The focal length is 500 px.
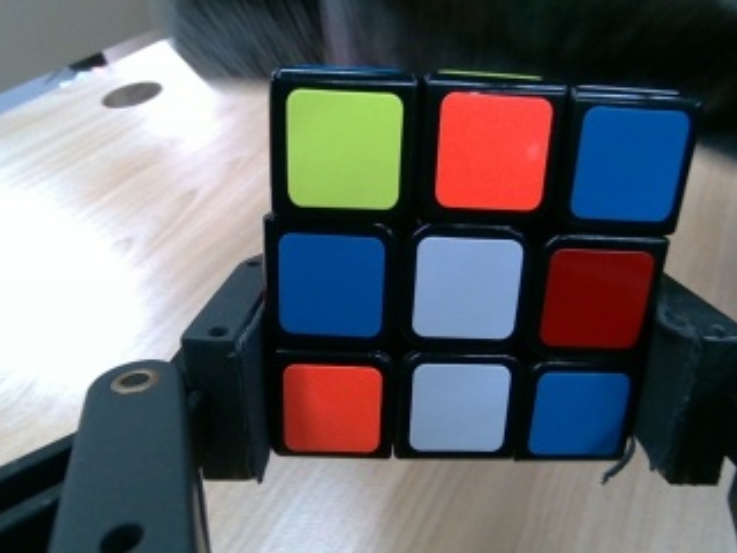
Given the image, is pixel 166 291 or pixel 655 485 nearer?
pixel 655 485

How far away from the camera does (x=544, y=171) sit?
75mm

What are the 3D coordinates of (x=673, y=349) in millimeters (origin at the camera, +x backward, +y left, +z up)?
(-74, -47, -11)

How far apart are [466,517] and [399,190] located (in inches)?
4.66

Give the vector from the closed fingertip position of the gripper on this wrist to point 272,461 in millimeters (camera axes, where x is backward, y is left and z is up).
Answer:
(-61, 47, -56)

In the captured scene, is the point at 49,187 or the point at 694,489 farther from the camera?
the point at 49,187

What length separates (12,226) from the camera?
298mm

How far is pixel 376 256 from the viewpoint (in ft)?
0.26

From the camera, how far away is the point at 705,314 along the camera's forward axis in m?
0.08

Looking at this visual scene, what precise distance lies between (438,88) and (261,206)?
22.5cm

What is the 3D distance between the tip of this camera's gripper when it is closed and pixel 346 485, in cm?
8.2

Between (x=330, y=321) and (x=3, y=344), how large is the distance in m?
0.22

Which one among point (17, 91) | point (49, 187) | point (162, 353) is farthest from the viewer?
point (17, 91)

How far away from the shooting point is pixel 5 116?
418 mm

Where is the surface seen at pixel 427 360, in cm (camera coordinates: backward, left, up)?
(-8.3, -1.0, -1.4)

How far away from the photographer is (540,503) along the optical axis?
15.2 centimetres

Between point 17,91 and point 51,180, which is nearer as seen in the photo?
point 51,180

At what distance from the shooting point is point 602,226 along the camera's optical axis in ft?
0.25

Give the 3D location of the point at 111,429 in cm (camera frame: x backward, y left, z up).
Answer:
(-6.2, 3.1, -1.9)

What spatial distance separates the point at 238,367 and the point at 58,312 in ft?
0.69

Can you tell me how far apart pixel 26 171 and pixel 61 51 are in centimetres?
143.4

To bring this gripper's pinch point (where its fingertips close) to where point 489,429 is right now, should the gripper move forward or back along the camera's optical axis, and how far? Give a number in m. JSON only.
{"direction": "back", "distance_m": 0.028}

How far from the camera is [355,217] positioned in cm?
7.9

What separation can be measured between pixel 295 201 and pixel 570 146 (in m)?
0.04

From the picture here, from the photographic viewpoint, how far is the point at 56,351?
0.731 ft

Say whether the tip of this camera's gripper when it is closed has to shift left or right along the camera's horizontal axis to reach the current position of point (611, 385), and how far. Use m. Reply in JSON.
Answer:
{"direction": "right", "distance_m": 0.027}

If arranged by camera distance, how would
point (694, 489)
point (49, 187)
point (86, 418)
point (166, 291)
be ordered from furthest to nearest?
point (49, 187)
point (166, 291)
point (694, 489)
point (86, 418)
